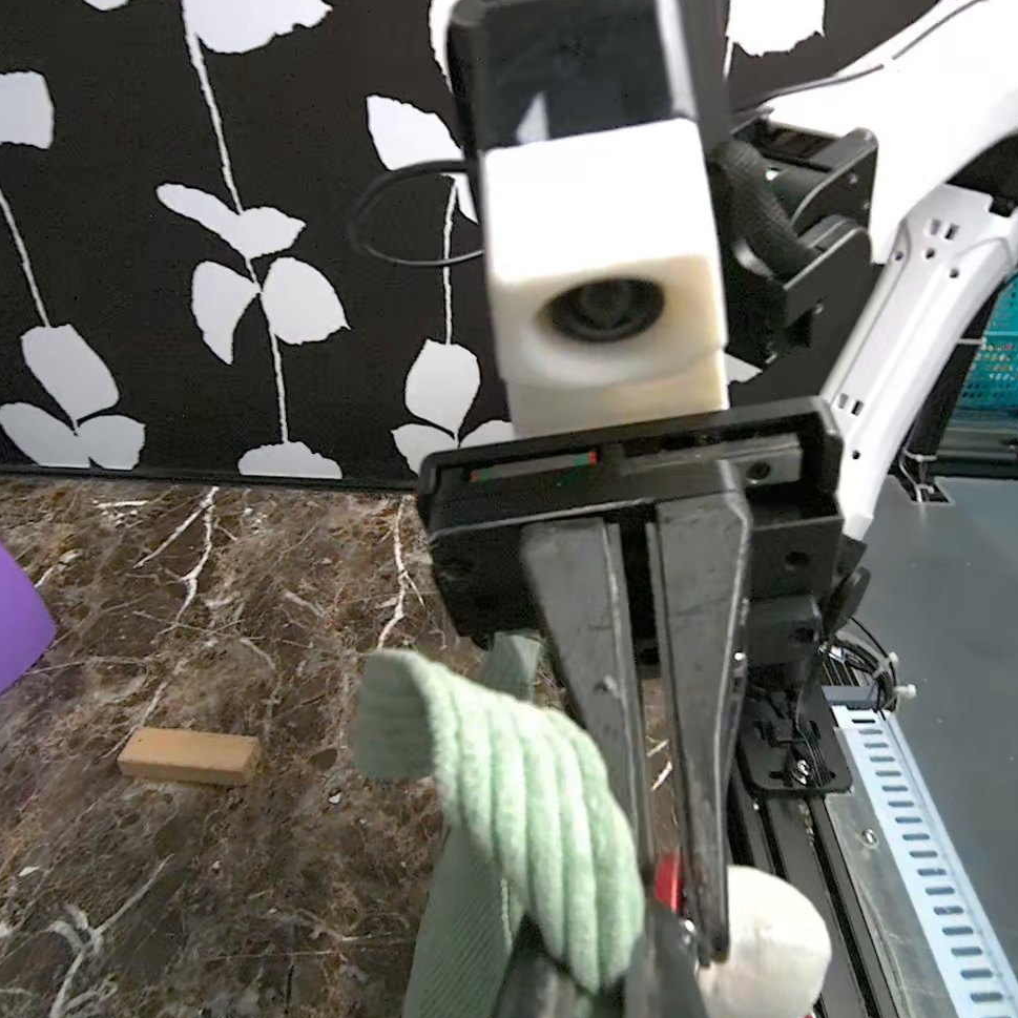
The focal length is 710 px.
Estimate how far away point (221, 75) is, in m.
0.57
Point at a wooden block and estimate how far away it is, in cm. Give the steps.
Position in the image: (168, 751)
Opposite edges: (122, 751), (253, 760)
Size in the image = √((253 - 122)² + (760 - 751)²) = 131 px
Real size ≈ 7.8 cm
Depth = focal length · real size / size in the image = 710 · 7.8 / 131 = 42.3 cm
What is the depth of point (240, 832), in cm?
41.2
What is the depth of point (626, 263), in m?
0.09
